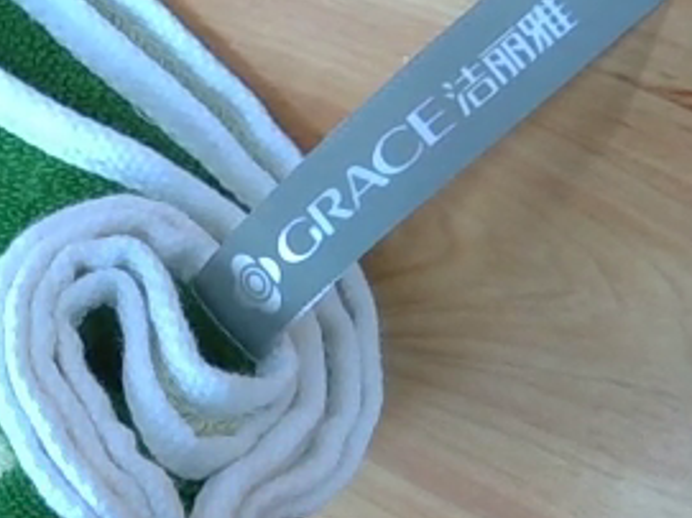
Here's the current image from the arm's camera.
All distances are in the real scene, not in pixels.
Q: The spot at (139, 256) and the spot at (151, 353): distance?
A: 12 millimeters
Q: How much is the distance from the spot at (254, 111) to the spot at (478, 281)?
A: 37 millimeters
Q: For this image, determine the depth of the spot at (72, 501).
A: 105 millimeters
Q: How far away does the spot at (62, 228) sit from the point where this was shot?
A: 116 millimeters
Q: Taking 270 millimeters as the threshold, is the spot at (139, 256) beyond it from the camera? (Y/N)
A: N
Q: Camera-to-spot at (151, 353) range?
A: 115 millimeters
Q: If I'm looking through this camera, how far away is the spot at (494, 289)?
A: 134 millimeters
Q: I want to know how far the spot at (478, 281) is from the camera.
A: 134 millimeters
